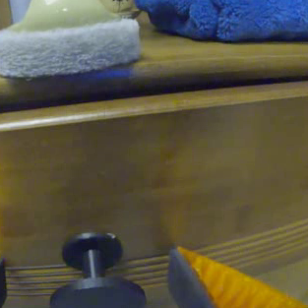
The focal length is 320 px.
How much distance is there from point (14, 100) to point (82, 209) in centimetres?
6.4

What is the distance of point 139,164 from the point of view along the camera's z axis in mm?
129

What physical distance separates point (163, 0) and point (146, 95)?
14.4 cm

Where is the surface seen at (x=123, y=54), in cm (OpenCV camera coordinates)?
(-1.2, -5.1, 13.7)

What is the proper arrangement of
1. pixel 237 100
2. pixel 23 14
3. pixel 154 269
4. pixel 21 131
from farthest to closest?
pixel 23 14, pixel 154 269, pixel 237 100, pixel 21 131

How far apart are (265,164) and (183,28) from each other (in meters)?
0.141

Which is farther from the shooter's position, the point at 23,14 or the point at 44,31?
the point at 23,14

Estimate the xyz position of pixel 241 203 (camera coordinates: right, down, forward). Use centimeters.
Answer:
(4.4, 2.8, 15.4)

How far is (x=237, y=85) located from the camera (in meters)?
0.156

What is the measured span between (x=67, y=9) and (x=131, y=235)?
121 millimetres

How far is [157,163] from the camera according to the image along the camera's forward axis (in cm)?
13.1

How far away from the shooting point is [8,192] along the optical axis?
0.120 metres

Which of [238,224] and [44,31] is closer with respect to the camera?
[44,31]

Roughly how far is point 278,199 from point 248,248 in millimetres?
38

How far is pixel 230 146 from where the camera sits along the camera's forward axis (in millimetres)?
136

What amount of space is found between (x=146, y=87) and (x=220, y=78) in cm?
3.7

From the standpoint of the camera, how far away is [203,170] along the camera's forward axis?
0.138m

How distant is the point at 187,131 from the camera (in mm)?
127

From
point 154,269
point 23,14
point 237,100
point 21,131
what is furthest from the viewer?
point 23,14

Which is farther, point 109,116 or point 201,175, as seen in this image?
point 201,175

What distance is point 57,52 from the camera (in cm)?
12.2

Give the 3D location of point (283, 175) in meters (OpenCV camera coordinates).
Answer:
(0.066, 0.013, 0.154)

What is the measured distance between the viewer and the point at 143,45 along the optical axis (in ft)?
0.642
